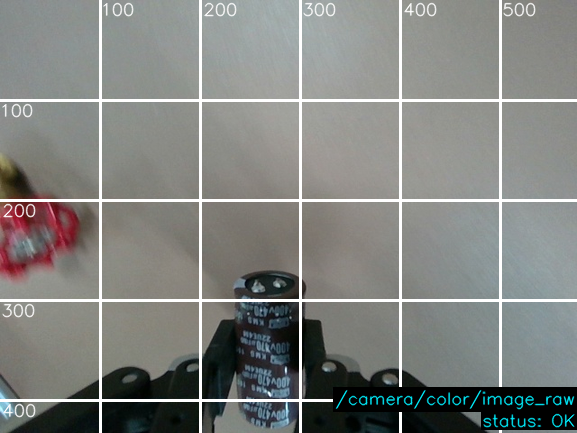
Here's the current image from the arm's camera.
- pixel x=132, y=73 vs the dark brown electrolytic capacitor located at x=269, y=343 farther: Pixel x=132, y=73.
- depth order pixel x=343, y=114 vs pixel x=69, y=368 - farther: Pixel x=69, y=368.
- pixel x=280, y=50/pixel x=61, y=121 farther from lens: Pixel x=61, y=121.
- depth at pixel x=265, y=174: 0.188 m.
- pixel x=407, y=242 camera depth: 0.184 m.
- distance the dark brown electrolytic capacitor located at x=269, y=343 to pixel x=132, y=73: 0.156 m.
